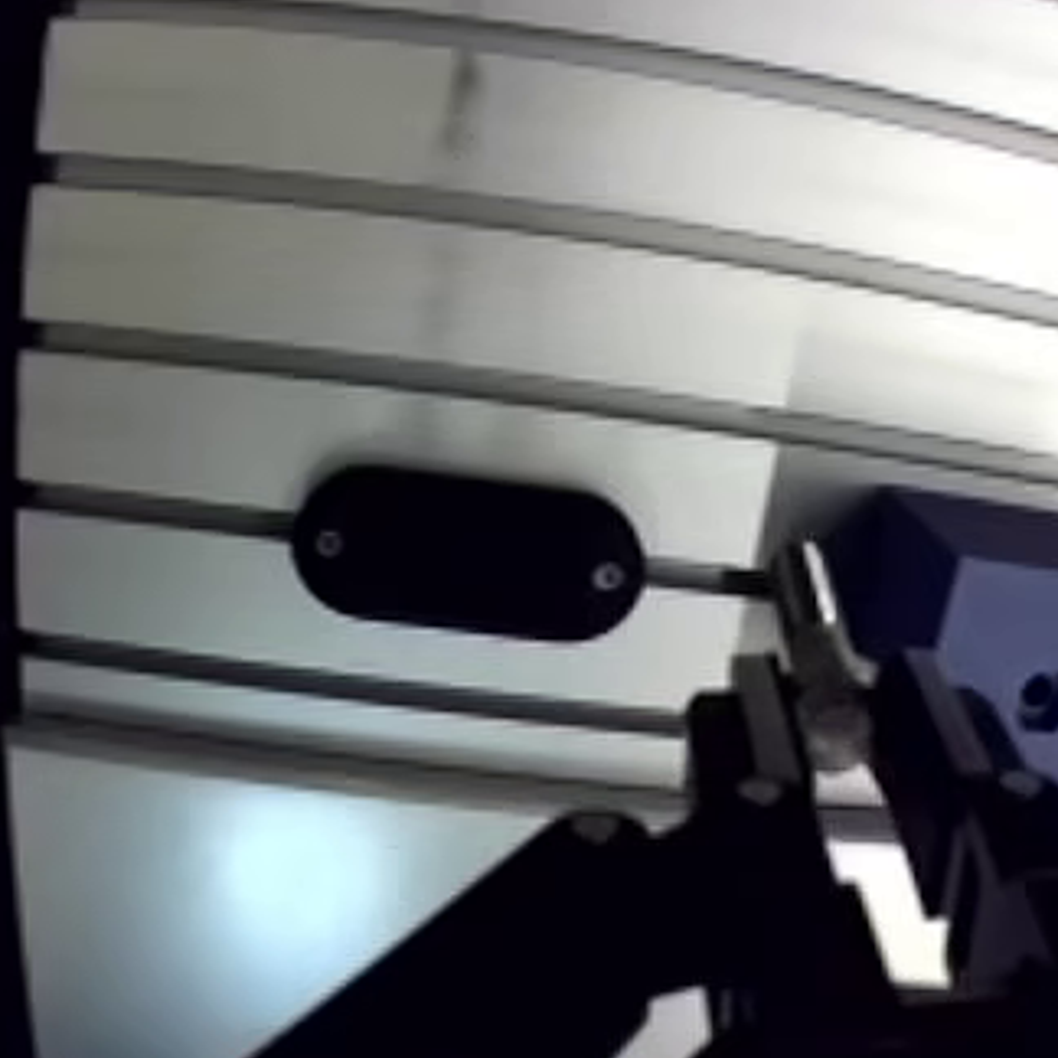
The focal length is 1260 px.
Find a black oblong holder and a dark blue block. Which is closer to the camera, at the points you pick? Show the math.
Black oblong holder: pixel (471, 553), depth ≈ 35.9 cm
Dark blue block: pixel (1036, 628), depth ≈ 32.0 cm
Compare the depths: 32.0 < 35.9
Closer: dark blue block
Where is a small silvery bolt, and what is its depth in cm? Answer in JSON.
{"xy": [814, 622], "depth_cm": 18.7}
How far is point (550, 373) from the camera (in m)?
0.357
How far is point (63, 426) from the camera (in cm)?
34.8
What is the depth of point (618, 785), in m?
0.405
